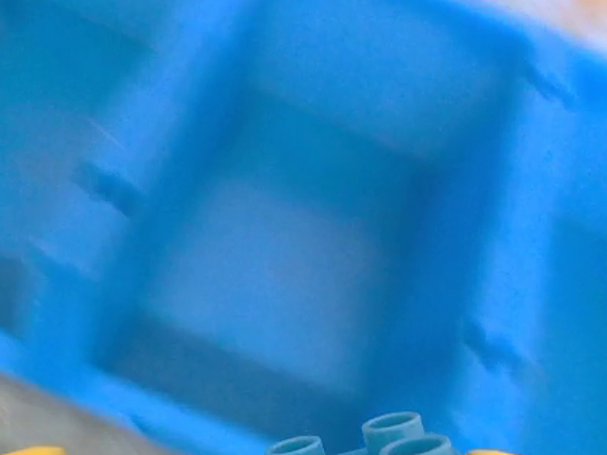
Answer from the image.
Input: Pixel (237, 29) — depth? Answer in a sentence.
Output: Pixel (237, 29) sits about 26.6 centimeters away.
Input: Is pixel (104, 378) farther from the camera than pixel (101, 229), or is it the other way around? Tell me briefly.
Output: Pixel (104, 378), by depth.
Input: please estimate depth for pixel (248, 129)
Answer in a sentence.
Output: I'd say 35.9 centimeters.
